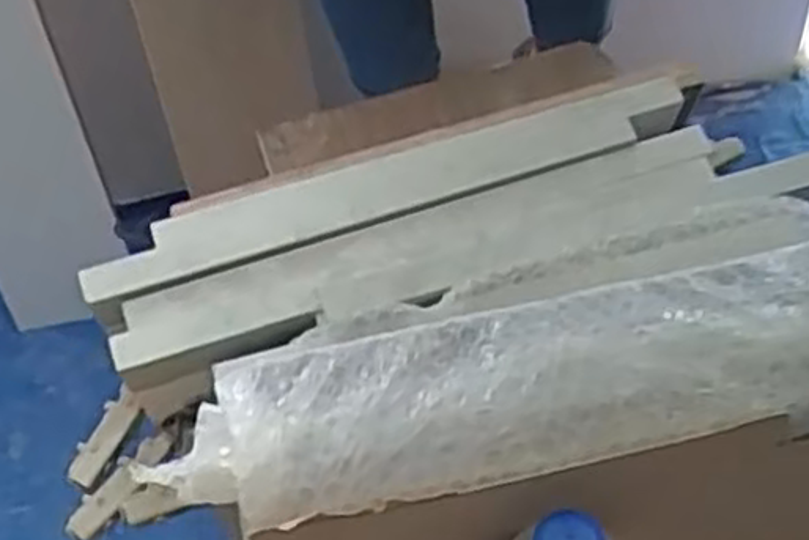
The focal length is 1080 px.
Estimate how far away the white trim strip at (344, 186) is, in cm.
60.8
